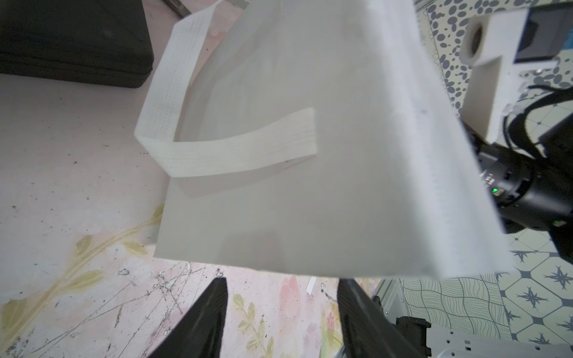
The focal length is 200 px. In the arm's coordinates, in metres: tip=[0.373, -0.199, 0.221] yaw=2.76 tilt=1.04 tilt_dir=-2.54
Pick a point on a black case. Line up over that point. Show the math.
Black case: at (68, 40)
Going straight down, the gripper lands at: (163, 265)
Gap right in the image ~ -0.118 m
Gap up in the image ~ 0.170 m
Image right, in the arm's axes = (cos(yaw), sin(yaw)) = (cos(2.76), sin(2.76)) = (-0.928, 0.372)
Image up, in the arm's axes = (-sin(yaw), cos(yaw)) = (-0.372, -0.928)
Move = gap right * image right + gap up * image up = -0.118 * (-0.928, 0.372) + 0.170 * (-0.372, -0.928) = (0.046, -0.202) m
Target = tip + move = (0.373, -0.199) + (0.046, -0.202) = (0.419, -0.401) m
Distance to move = sqrt(0.046**2 + (-0.202)**2) = 0.207 m
Lined up already (within 0.02 m)? 0.207 >= 0.02, so no
